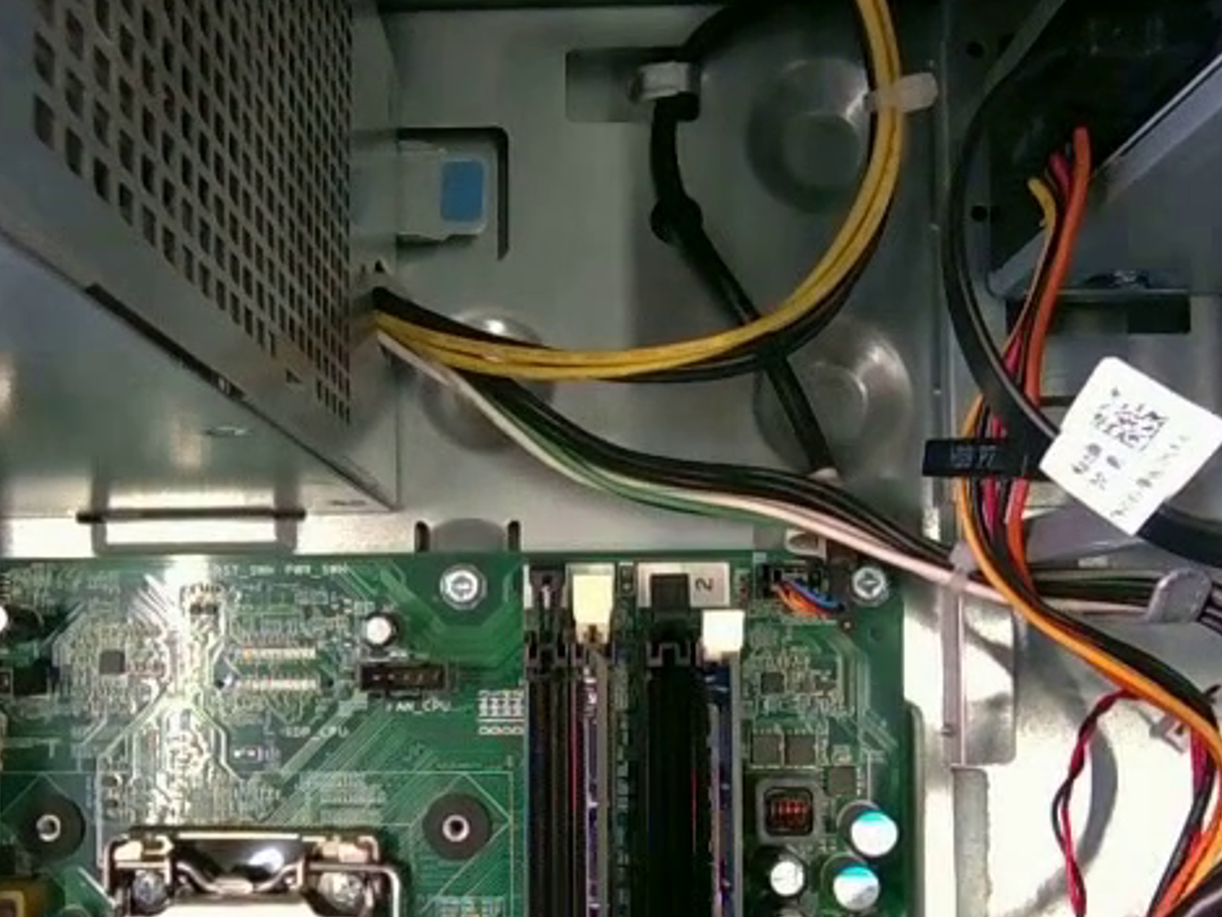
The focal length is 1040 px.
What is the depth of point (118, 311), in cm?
8.0
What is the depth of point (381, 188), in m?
0.183
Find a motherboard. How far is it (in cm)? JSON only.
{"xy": [274, 678], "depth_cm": 18.8}
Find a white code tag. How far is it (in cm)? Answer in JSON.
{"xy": [1134, 441], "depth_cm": 10.3}
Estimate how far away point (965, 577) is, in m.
0.169
